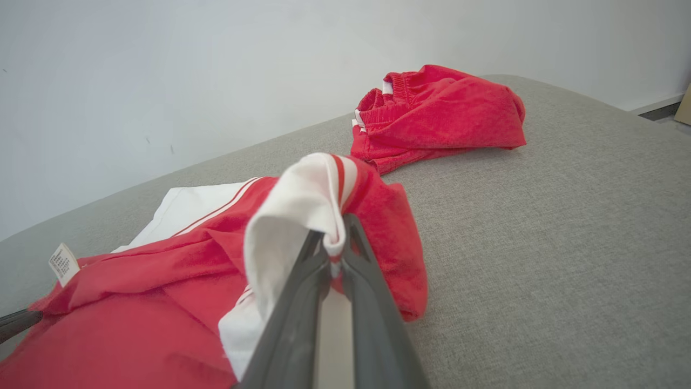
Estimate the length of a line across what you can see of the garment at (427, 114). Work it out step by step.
True span ≈ 17.0 cm
Edge pixels: (352, 129), (518, 97)
Span in the image = sqrt((518 - 352)^2 + (129 - 97)^2) = 169 px
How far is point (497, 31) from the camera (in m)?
0.48
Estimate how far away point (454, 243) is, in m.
0.17
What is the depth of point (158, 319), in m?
0.16
